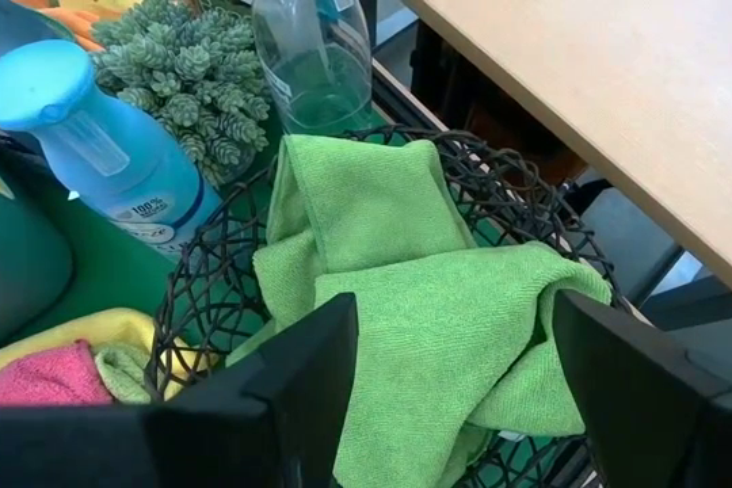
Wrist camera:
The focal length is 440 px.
Would the part of the yellow towel @ (x=117, y=324) survive a crop that discards the right half of the image? -> Yes
If the pink towel @ (x=53, y=377) slid sideways at a constant speed, which way, right or left, would get it out of the photo later? -> Right
